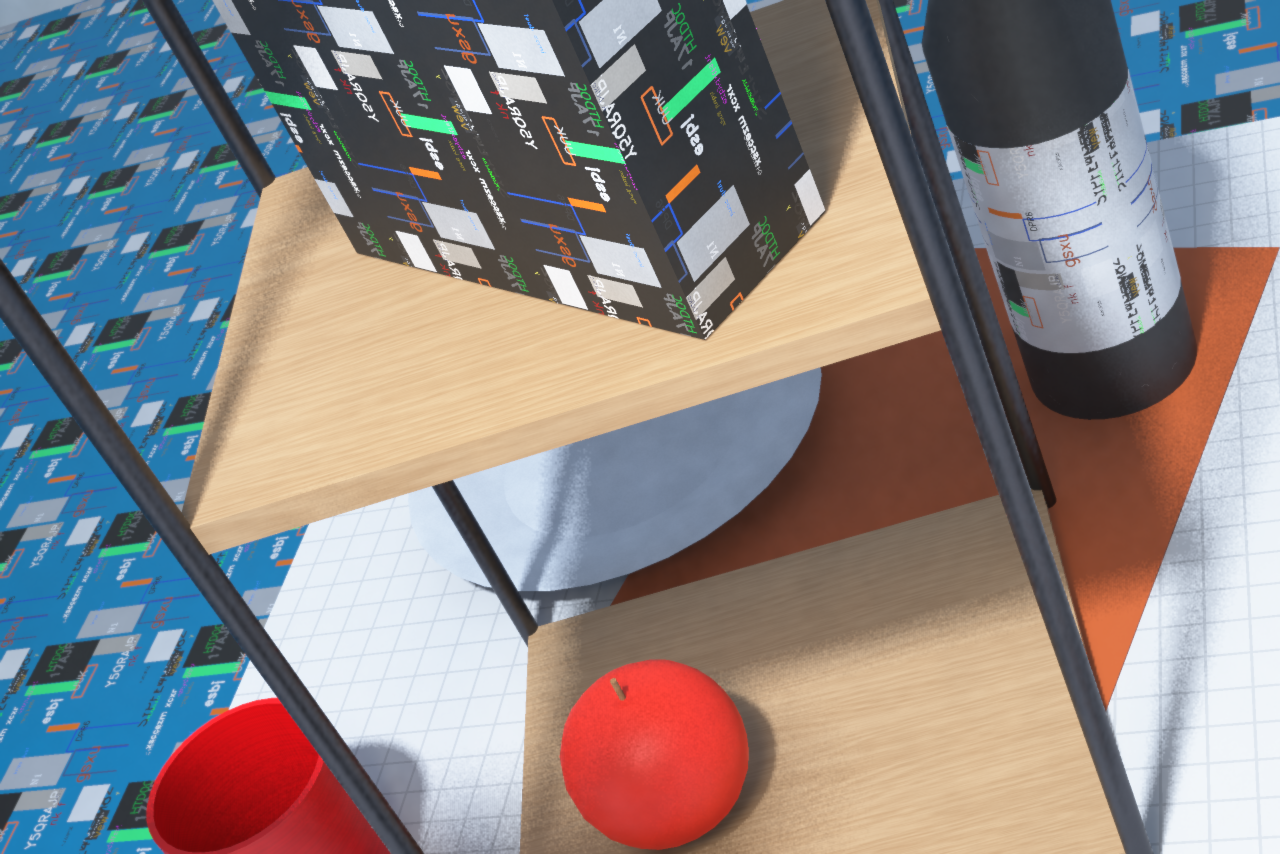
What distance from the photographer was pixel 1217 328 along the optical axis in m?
0.883

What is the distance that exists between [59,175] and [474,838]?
2.617 m

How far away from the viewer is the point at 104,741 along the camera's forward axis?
81.42 inches

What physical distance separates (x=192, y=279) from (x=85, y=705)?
2.701 feet

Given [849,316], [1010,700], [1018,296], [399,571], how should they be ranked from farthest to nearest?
[399,571]
[1018,296]
[1010,700]
[849,316]

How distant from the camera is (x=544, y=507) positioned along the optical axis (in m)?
0.959

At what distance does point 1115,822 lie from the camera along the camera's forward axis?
2.197 feet

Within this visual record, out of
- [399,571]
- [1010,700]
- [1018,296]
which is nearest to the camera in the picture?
[1010,700]

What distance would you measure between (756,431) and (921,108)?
0.834 feet

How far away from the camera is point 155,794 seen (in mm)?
785

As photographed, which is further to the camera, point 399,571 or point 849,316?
point 399,571

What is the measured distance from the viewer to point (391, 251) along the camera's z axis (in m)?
0.647

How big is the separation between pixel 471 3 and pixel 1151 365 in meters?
0.438

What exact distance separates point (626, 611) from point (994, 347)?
20.7cm

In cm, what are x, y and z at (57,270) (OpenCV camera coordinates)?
(-88.1, -23.7, 295.0)

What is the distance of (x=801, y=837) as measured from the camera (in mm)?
740

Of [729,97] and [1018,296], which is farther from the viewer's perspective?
[1018,296]

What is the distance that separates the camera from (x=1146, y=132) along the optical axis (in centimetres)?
219.4

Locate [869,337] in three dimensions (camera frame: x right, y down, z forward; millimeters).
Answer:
(64, -25, 540)

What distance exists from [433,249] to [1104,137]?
30.1 cm

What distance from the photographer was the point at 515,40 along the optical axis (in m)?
0.510

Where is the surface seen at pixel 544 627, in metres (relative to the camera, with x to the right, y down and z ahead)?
(-0.043, 0.091, 0.882)

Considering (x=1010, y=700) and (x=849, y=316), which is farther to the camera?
(x=1010, y=700)
